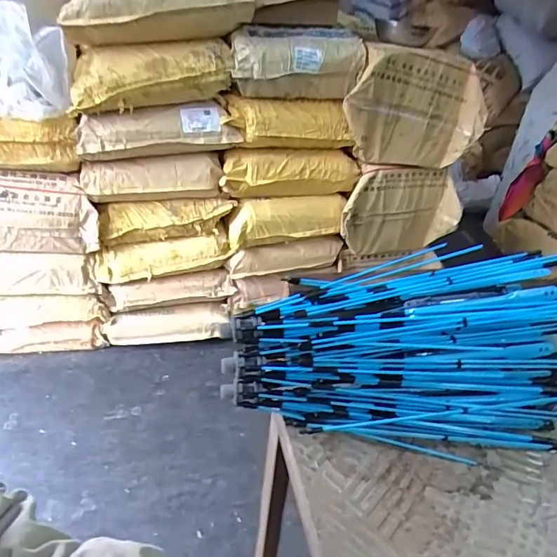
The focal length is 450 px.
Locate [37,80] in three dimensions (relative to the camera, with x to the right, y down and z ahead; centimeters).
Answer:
(-57.2, -47.1, 107.4)

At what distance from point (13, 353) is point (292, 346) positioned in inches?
52.58

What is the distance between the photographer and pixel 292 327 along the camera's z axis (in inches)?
15.33

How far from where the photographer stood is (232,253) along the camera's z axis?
1445 millimetres

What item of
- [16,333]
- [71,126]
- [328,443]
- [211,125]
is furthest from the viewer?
[16,333]

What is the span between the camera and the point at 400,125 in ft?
4.358

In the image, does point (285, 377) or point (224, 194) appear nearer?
point (285, 377)

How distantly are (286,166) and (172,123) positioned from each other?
354mm

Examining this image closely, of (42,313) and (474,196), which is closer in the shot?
(42,313)

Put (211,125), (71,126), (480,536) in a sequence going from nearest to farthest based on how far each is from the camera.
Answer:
(480,536) < (71,126) < (211,125)

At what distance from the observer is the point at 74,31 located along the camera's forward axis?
107.3cm

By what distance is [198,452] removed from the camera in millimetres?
1241

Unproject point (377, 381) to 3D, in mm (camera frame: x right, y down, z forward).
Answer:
(89, 93, 405)

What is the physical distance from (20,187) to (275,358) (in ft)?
3.617

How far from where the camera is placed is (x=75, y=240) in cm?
128.5

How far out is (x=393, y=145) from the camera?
135.9 centimetres

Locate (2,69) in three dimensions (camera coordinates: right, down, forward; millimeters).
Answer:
(-655, -497, 1073)

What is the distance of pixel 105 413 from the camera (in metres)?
1.295

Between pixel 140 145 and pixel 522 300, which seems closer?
pixel 522 300

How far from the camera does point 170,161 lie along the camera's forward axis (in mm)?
1273

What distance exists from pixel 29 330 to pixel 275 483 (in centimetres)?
113.8

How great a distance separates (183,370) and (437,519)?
1201mm

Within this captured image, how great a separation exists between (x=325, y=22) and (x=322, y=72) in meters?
0.127
